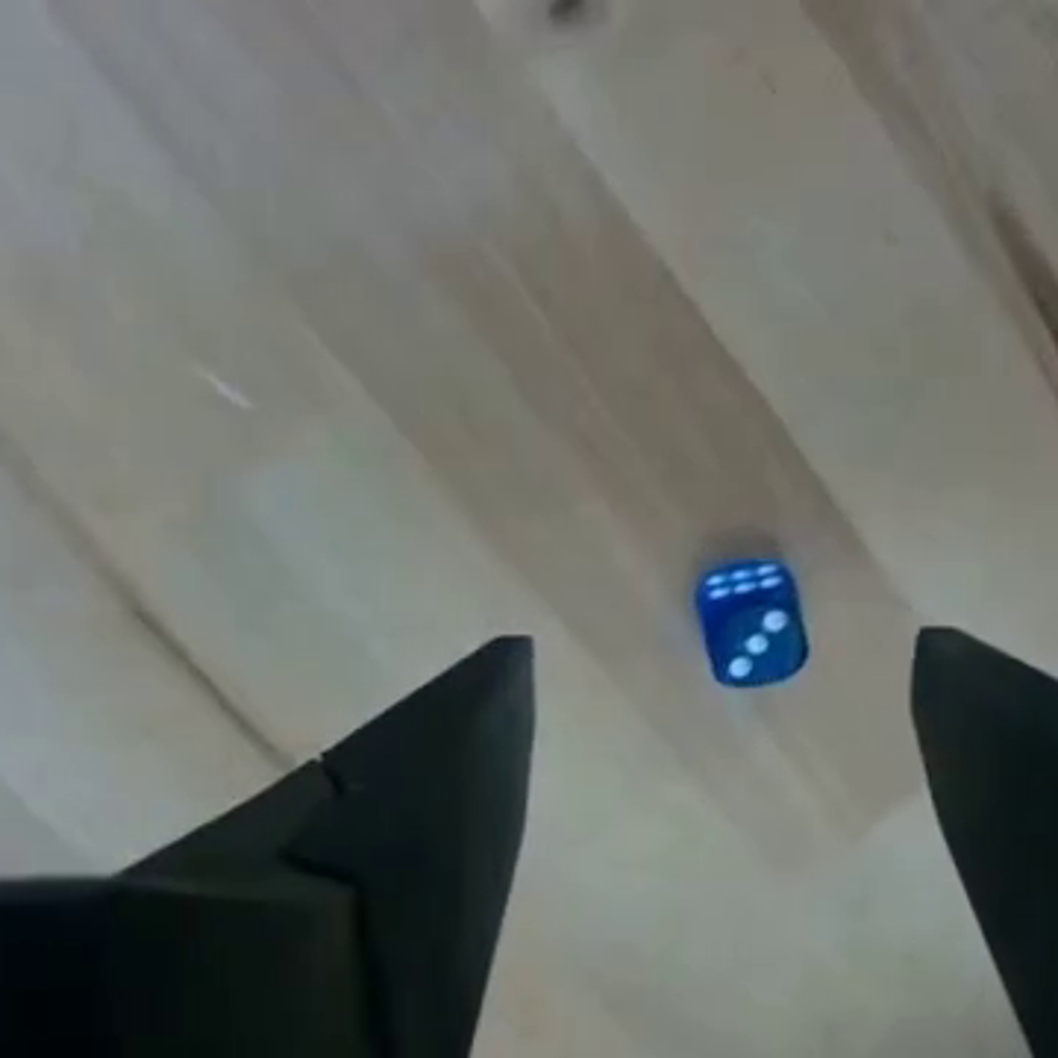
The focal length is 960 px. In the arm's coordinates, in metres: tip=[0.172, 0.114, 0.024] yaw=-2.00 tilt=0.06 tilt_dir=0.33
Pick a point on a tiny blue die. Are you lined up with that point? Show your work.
Tiny blue die: pixel (745, 624)
Where the gripper would land: (738, 613)
Error right in the picture: about 0.000 m
Error up in the picture: about -0.001 m
Picture right, in the arm's axes = (cos(yaw), sin(yaw)) = (cos(-2.00), sin(-2.00)) = (-0.416, -0.909)
Picture up, in the arm's axes = (-sin(yaw), cos(yaw)) = (0.909, -0.416)
Move = error right * picture right + error up * picture up = 0.000 * (-0.416, -0.909) + (-0.001) * (0.909, -0.416) = (-0.001, 0.000) m
New position = tip + move = (0.172, 0.114) + (-0.001, 0.000) = (0.171, 0.114) m
Length of the move = sqrt((-0.001)^2 + 0.000^2) = 0.001 m
Lined up (within 0.02 m)? 0.001 < 0.02, so yes
